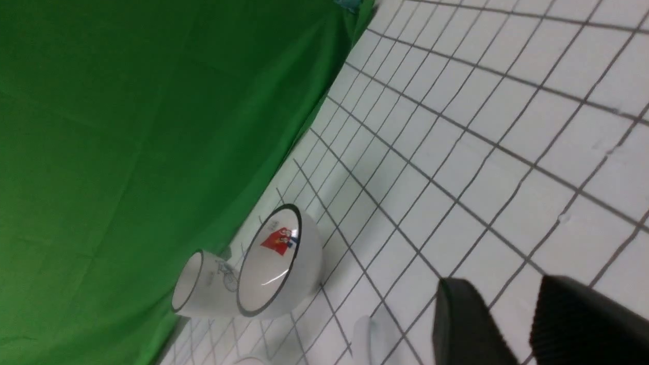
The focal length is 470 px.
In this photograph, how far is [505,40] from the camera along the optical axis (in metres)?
0.375

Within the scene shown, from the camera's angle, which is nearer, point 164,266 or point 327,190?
point 327,190

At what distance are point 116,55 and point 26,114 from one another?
0.433 ft

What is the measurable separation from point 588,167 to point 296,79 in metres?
0.433

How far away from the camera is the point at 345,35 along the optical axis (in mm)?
624

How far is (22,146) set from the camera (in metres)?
0.593

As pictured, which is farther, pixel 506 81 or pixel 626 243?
pixel 506 81

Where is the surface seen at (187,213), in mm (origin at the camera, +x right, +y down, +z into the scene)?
(-197, 45, 675)

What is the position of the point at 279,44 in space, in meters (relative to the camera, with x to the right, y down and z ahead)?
(-0.058, -0.179, 0.612)

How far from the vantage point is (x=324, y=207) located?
1.688 ft

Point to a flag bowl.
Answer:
[281, 264]

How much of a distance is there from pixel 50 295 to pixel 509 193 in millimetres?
652

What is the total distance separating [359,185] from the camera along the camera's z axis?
0.472 metres

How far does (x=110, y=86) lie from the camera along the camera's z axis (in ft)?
1.929

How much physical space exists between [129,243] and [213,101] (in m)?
0.239

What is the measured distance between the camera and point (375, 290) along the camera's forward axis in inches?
14.97

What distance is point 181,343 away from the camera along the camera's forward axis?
2.257 feet

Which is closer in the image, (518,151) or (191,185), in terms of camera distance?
(518,151)
